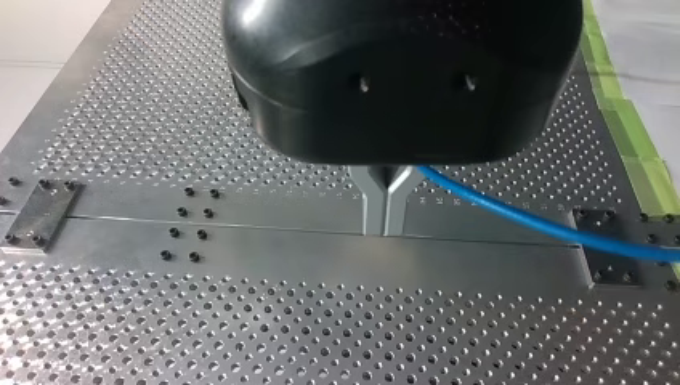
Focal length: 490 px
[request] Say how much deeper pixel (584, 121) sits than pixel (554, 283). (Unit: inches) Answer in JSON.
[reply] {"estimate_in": 6.4}
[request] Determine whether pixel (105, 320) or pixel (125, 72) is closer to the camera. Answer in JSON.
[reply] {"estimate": "pixel (105, 320)"}
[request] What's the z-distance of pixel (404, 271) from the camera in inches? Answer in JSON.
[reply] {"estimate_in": 20.2}
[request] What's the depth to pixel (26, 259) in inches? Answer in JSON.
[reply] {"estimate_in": 20.3}
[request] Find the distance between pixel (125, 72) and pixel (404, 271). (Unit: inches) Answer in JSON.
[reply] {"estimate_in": 20.4}
